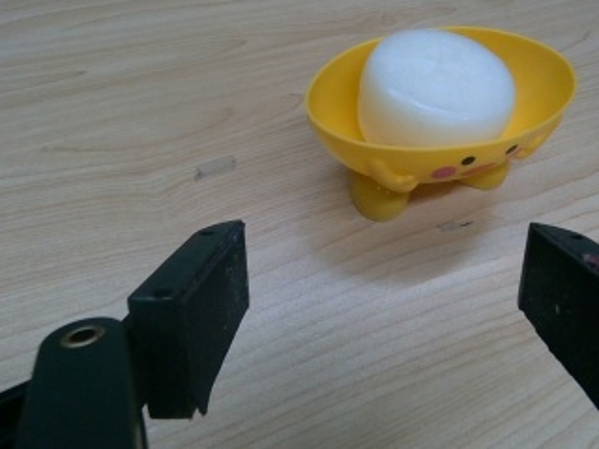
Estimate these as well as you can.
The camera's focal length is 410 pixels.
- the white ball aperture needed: 0.06 m
